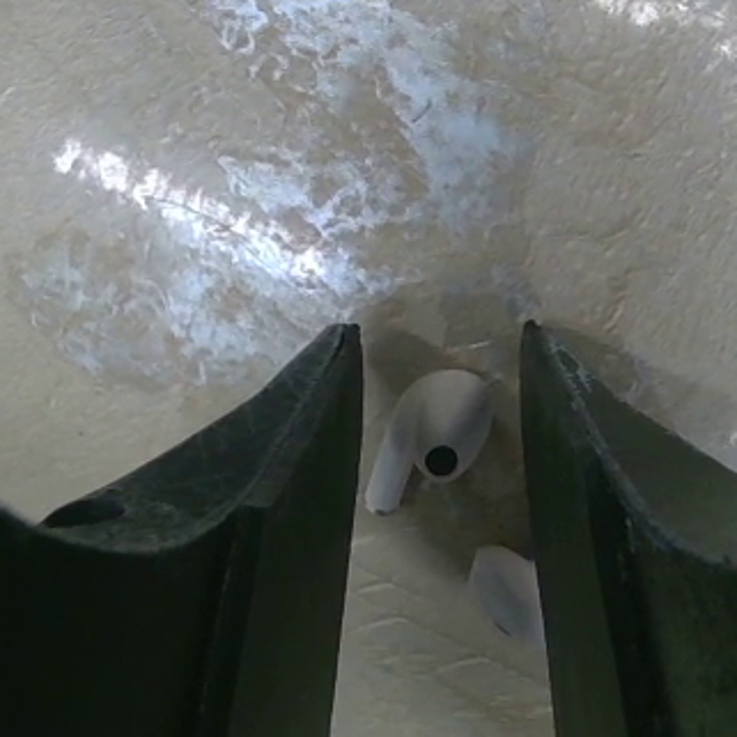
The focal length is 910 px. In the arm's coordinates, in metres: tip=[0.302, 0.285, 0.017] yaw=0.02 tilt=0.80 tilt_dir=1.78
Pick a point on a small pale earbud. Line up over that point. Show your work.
Small pale earbud: pixel (437, 435)
Spot straight below the gripper: (445, 338)
Gap right in the picture ≈ 0.000 m
Gap up in the picture ≈ -0.016 m
Picture right, in the arm's axes = (cos(yaw), sin(yaw)) = (cos(0.02), sin(0.02)) = (1.000, 0.020)
Picture up, in the arm's axes = (-sin(yaw), cos(yaw)) = (-0.020, 1.000)
Move = gap right * picture right + gap up * picture up = 0.000 * (1.000, 0.020) + (-0.016) * (-0.020, 1.000) = (0.000, -0.016) m
Target = tip + move = (0.302, 0.285) + (0.000, -0.016) = (0.302, 0.269) m
Distance to move = sqrt(0.000^2 + (-0.016)^2) = 0.016 m
Lined up to begin with (within 0.02 m)? 0.016 < 0.02, so yes
